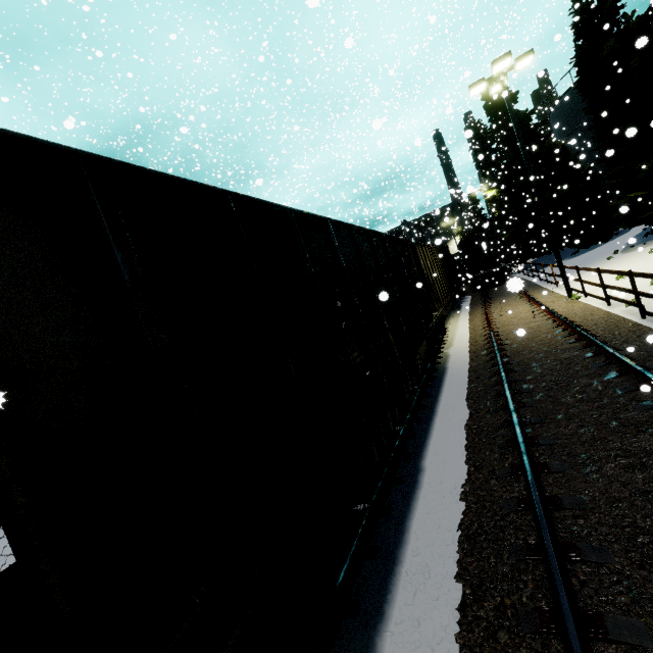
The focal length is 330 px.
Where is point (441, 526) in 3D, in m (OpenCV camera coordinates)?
(1.45, 2.53, 4.11)

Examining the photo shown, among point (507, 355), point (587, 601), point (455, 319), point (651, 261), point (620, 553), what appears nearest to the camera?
point (587, 601)

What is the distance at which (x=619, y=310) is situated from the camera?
33.9 ft

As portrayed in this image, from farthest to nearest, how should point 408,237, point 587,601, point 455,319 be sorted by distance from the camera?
1. point 408,237
2. point 455,319
3. point 587,601

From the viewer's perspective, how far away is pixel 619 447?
4.30 m

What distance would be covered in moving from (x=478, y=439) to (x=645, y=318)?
709 centimetres

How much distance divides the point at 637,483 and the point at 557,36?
1116cm

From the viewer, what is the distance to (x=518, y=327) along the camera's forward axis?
39.8 feet

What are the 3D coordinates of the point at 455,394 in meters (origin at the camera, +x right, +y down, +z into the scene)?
(3.21, 1.69, 8.12)

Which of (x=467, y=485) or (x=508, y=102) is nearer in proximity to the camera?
(x=467, y=485)

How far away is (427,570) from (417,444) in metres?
2.71

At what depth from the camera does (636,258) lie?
15.0 metres

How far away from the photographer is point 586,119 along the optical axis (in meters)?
26.0

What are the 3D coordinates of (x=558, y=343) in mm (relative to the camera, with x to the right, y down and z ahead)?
(6365, 462, 8953)

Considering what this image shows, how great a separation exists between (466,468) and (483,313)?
13.9 meters

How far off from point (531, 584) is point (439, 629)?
0.93 meters

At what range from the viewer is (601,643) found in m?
2.40

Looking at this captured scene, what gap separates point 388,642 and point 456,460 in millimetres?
3005

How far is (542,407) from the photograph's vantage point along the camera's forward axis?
5949mm

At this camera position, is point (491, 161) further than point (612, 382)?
Yes

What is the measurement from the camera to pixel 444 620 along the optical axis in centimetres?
301

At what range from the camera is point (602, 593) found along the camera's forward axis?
2.72 m

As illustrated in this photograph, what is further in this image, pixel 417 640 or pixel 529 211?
pixel 529 211
